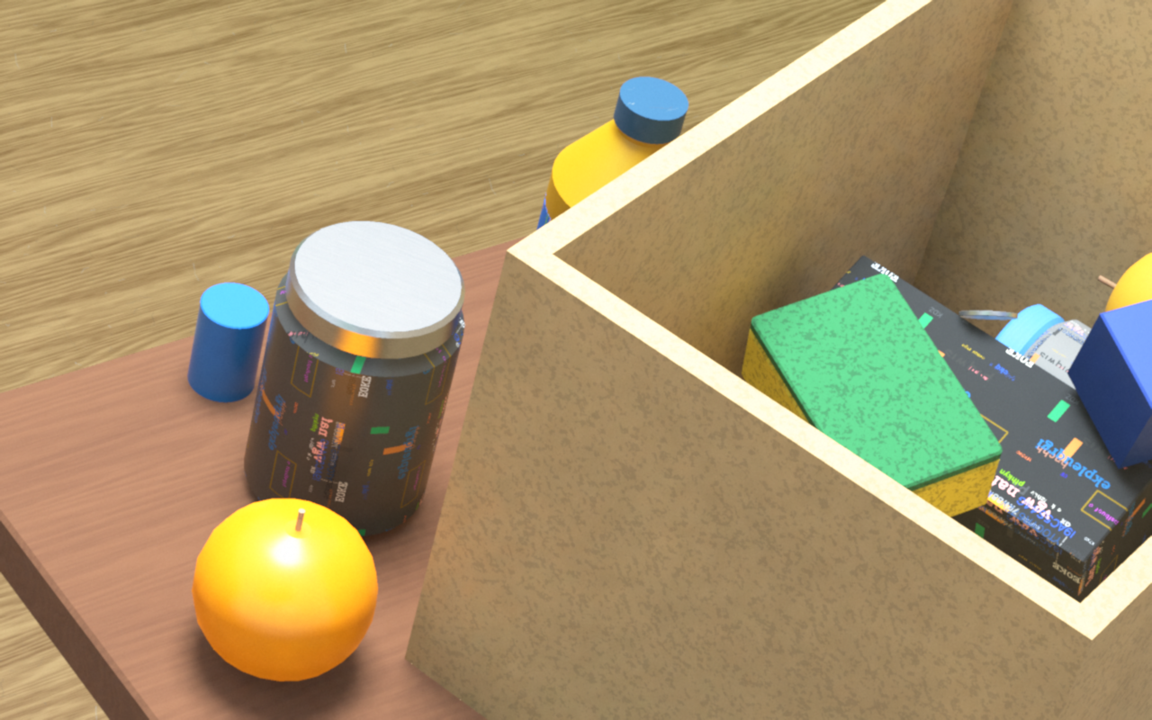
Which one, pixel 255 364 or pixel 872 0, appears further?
pixel 872 0

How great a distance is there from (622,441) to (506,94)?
1.74 m

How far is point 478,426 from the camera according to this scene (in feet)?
4.27

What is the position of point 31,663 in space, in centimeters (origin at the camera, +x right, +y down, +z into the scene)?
(-37.8, 21.1, 236.1)

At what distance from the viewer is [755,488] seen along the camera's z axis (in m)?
1.22

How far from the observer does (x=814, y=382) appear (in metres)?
1.38

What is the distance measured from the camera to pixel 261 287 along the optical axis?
8.899 feet

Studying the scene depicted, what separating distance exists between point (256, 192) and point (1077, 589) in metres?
1.50

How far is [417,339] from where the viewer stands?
1.37 m

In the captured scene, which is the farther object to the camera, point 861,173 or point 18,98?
point 18,98

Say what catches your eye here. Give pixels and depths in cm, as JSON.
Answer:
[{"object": "coin", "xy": [987, 315], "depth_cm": 143.2}, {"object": "sponge", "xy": [877, 390], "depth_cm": 137.5}]

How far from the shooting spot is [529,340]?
1263 millimetres

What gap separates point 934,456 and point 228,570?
0.933 feet

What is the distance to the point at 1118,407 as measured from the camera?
4.537 ft

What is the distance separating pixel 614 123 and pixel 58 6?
1.56 metres

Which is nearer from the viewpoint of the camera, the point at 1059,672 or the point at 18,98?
the point at 1059,672

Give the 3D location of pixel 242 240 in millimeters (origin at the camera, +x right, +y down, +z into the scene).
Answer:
(-270, -97, 2751)

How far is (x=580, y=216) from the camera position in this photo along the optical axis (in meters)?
1.27
